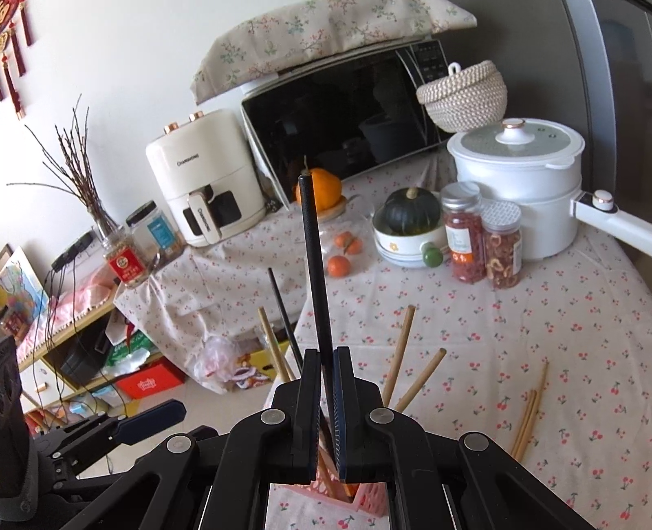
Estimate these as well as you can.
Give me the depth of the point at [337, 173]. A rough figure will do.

25 in.

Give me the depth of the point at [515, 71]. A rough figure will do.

20 in.

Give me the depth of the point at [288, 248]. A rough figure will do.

29 in.

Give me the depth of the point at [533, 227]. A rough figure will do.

14 in.

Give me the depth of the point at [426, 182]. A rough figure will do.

27 in.

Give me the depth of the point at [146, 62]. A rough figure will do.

24 in.

